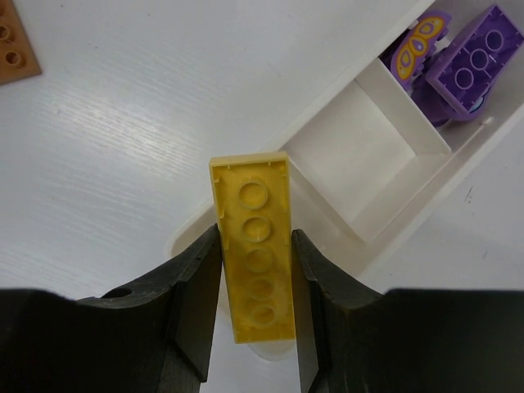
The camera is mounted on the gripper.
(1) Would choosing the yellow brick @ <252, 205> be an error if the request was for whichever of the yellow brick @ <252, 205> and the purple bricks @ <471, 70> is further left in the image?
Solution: no
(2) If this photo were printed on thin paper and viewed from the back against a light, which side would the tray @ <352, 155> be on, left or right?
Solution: left
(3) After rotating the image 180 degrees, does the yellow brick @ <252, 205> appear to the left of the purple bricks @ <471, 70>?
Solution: no
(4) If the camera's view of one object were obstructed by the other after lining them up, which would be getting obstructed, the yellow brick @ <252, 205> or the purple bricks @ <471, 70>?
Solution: the purple bricks
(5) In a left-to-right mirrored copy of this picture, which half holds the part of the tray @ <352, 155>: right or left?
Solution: left
